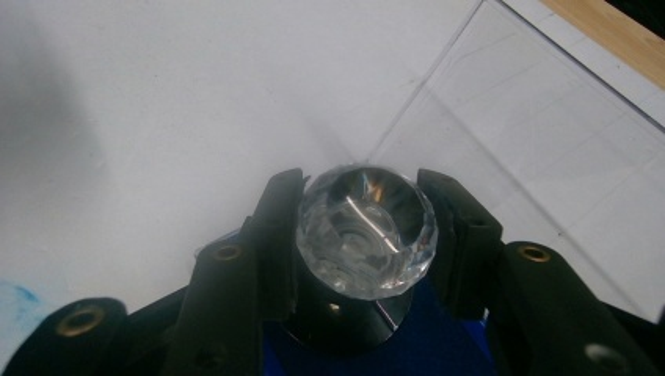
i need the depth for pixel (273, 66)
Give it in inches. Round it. Roughly 8 inches from the viewpoint.
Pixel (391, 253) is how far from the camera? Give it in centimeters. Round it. That's 9 centimeters.
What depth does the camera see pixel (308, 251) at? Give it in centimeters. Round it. Around 9 centimeters.
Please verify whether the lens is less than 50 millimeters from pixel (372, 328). No
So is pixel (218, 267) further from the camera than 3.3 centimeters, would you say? Yes
